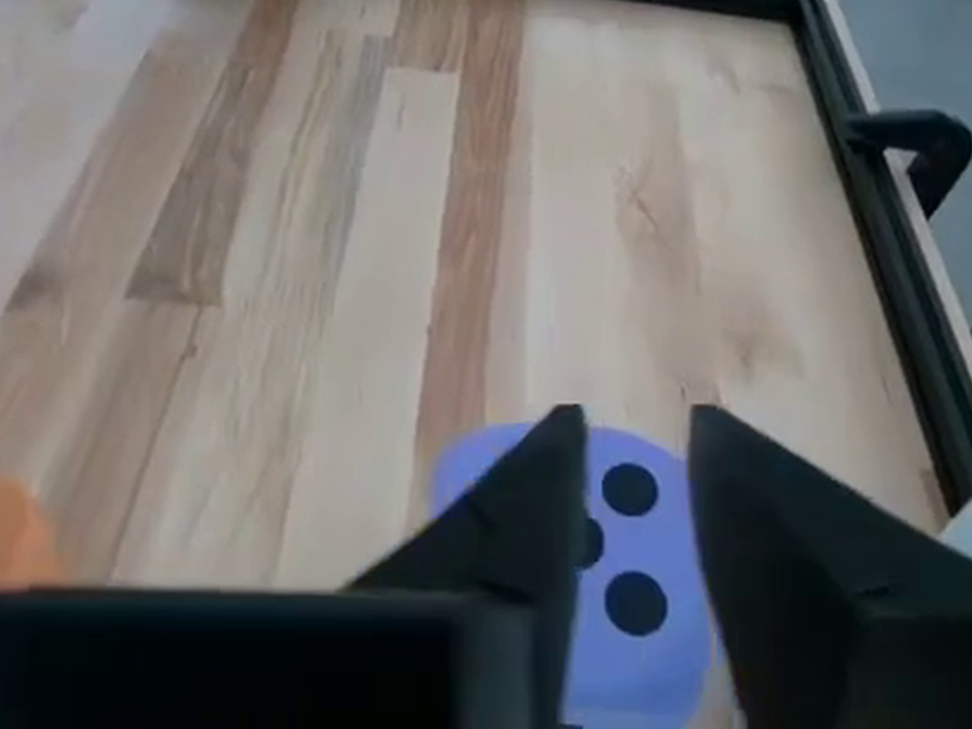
| up/down move to align with the die at column 624, row 565 (tool frame) | down: 8.7 cm |
| the black frame rail at column 887, row 228 left or right of hand | right |
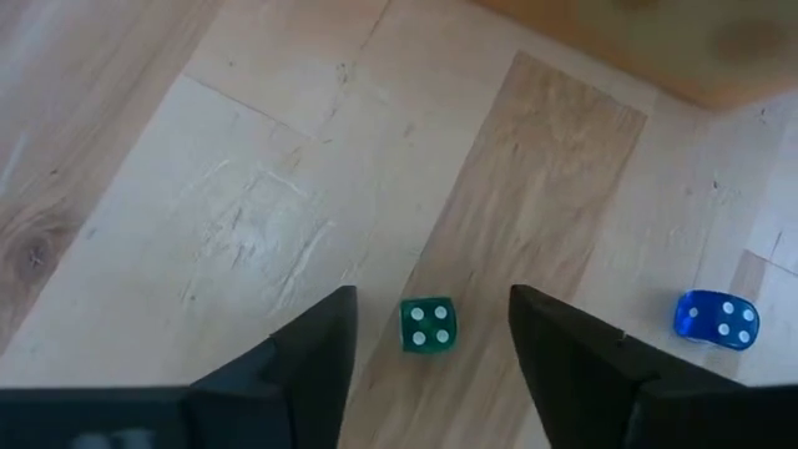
| up/down move to align with the tiny blue die at column 716, row 319 (tool frame) | down: 0.4 cm |
| the tiny blue die at column 716, row 319 left or right of hand | right |
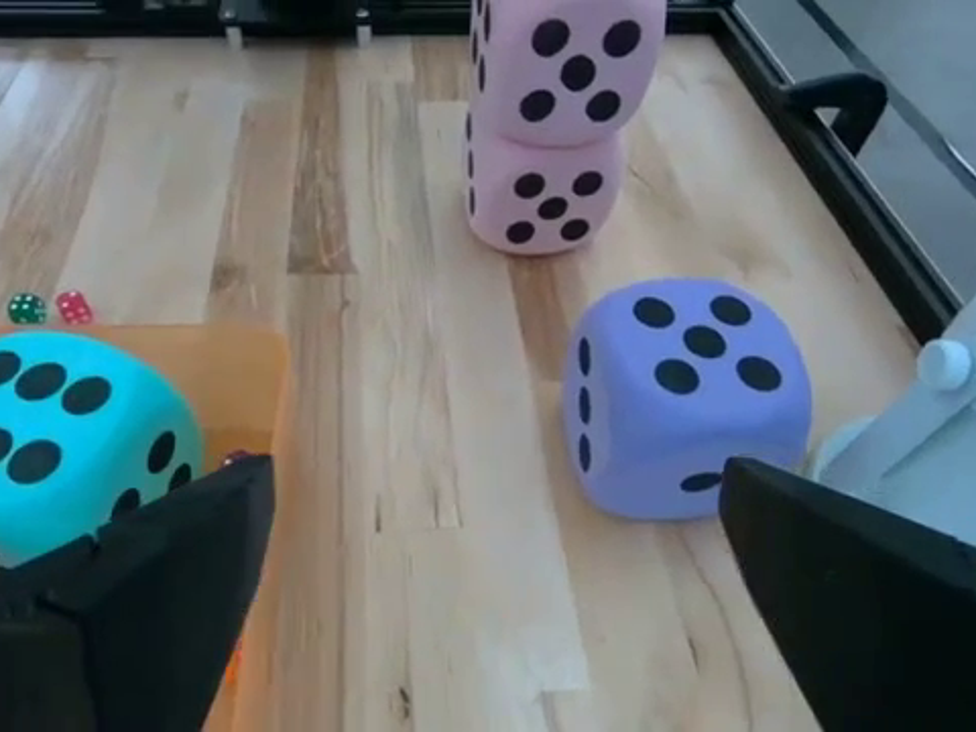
| the purple die at column 686, row 397 left or right of hand | right |
